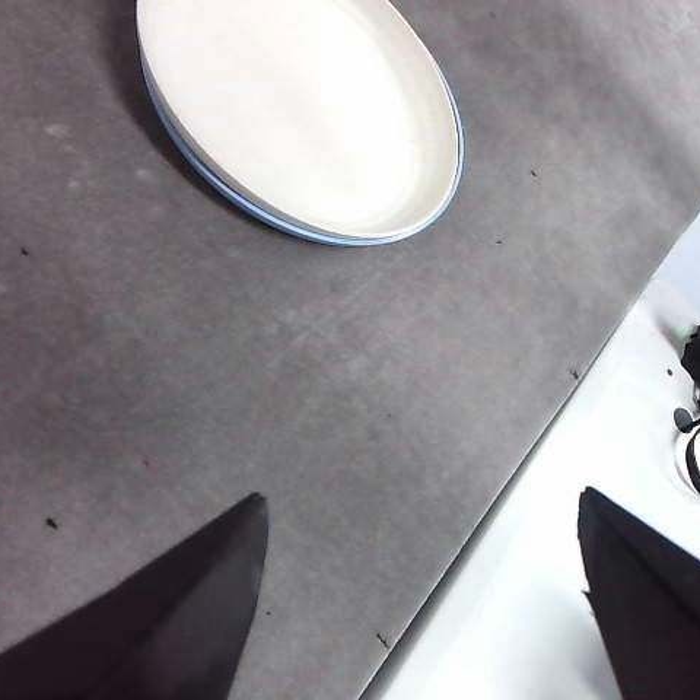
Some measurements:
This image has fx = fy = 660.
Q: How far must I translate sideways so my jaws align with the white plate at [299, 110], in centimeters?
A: Left 7.8 cm.
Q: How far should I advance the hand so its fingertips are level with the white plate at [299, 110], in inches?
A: 12.8 in.
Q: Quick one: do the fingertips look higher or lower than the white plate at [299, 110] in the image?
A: Lower.
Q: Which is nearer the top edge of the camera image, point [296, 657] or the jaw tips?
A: The jaw tips.
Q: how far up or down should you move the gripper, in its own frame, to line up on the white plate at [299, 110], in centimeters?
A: Up 6.7 cm.
